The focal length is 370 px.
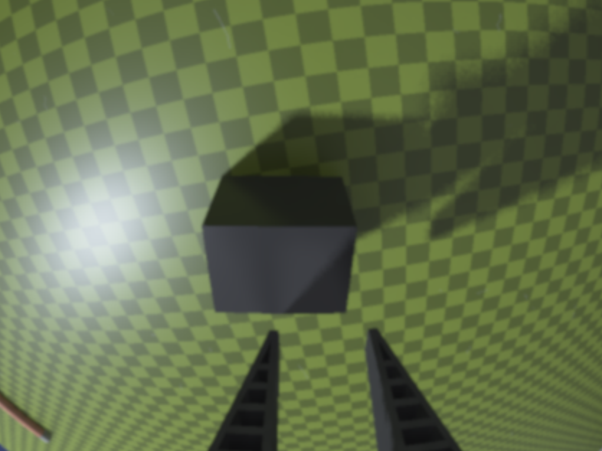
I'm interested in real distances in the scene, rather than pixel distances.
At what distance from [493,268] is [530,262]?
0.022 meters

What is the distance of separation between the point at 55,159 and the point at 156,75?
0.056 m

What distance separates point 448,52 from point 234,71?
0.071 metres

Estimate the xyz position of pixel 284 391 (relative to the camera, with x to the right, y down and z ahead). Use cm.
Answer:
(-1.0, 9.4, 19.6)

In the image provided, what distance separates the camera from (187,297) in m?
0.157

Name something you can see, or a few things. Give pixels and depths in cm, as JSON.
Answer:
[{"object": "block", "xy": [280, 245], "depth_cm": 10.2}, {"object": "pen", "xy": [7, 405], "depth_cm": 22.3}]

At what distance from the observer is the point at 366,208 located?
0.135 meters

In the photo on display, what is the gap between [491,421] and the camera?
0.240 meters

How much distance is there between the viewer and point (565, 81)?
10.9 centimetres

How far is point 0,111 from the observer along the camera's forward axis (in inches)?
4.28

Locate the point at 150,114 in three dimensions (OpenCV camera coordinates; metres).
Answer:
(-0.051, -0.037, 0.114)

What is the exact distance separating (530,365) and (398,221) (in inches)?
6.37

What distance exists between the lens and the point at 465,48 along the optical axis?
104 millimetres

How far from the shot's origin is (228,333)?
6.66 inches

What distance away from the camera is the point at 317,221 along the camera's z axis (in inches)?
4.01
